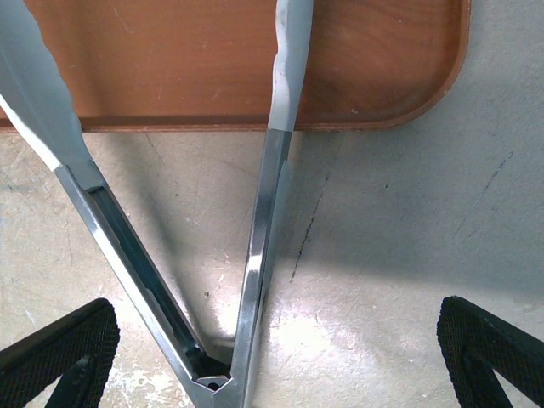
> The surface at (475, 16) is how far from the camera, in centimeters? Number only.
13.5
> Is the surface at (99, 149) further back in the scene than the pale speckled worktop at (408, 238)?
yes
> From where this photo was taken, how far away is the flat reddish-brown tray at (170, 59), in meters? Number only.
0.155
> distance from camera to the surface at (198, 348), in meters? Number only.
0.154
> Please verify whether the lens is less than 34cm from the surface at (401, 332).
yes
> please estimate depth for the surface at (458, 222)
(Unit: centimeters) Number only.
14.1
